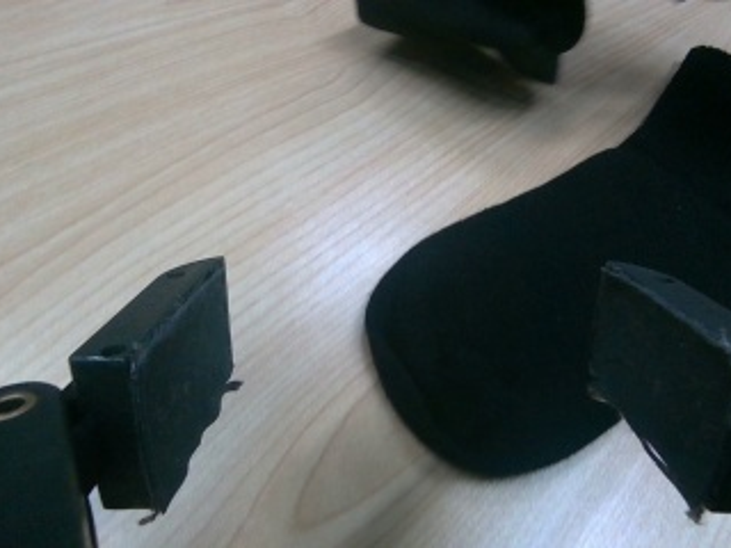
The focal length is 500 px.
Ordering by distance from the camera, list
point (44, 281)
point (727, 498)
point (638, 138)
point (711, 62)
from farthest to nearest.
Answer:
point (711, 62)
point (638, 138)
point (44, 281)
point (727, 498)

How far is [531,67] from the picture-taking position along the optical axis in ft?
0.703

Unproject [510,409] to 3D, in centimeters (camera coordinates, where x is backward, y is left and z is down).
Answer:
(-14.0, -4.1, 3.8)

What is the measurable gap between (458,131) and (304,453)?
0.148 meters

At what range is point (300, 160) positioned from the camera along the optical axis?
0.636 ft

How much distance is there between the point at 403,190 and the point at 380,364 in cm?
7.4

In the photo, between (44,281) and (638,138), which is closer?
(44,281)

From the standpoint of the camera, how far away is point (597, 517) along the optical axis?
130 millimetres

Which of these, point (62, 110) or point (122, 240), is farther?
point (62, 110)

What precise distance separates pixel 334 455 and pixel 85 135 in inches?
6.05

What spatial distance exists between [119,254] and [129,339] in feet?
0.345

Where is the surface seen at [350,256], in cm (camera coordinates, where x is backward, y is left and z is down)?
(-17.0, 0.5, -0.6)

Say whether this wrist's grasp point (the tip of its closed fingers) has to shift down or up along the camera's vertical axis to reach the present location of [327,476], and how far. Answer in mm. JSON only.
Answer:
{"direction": "down", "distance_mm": 45}

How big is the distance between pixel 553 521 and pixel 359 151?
144 millimetres

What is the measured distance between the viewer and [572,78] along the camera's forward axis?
24.7cm

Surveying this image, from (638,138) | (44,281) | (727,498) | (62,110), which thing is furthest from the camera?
(638,138)

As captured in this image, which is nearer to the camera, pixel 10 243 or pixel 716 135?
pixel 10 243

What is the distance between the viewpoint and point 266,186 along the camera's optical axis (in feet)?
0.604

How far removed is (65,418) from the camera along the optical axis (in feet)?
0.202

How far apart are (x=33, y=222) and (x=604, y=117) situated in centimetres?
23.9

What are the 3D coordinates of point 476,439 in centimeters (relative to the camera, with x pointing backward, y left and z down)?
(-13.4, -3.0, 4.5)

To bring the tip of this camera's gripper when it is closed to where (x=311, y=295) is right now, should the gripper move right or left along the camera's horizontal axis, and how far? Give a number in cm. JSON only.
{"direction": "left", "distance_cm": 2.7}

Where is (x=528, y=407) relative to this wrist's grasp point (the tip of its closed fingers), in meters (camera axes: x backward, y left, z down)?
(-0.027, -0.037, 0.031)

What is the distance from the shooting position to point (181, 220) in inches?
6.75

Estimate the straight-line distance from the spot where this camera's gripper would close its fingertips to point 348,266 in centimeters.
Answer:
5.7

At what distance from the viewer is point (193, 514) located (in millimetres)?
120

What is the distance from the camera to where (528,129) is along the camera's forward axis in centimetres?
22.1
